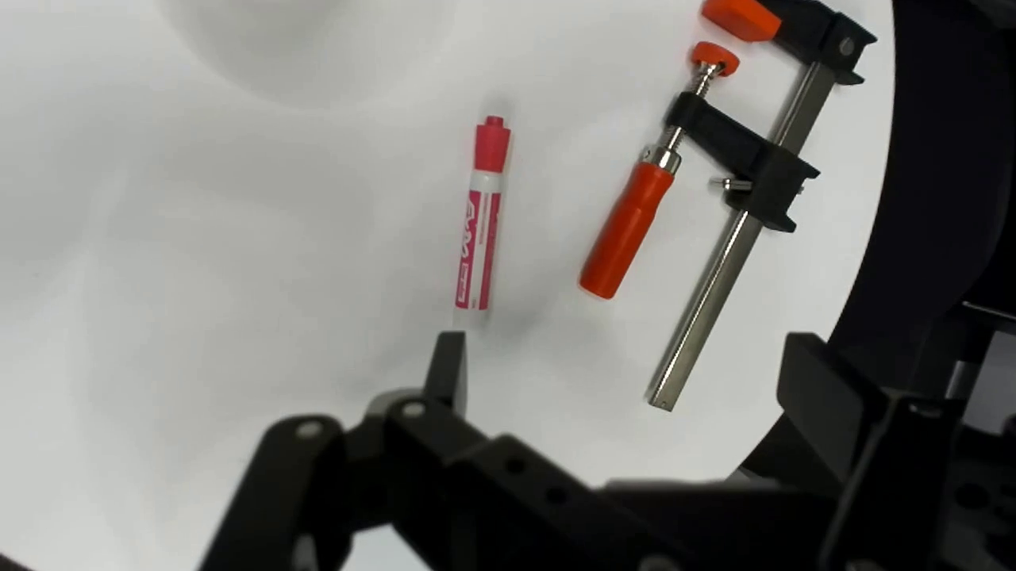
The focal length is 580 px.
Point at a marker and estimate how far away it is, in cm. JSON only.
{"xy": [480, 237], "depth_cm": 32.0}
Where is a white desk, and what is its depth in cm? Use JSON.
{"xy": [255, 318], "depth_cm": 30.6}
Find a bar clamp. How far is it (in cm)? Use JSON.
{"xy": [765, 182], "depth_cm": 34.9}
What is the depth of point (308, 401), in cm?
32.5
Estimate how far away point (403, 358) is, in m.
0.334
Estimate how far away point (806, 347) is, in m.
0.145
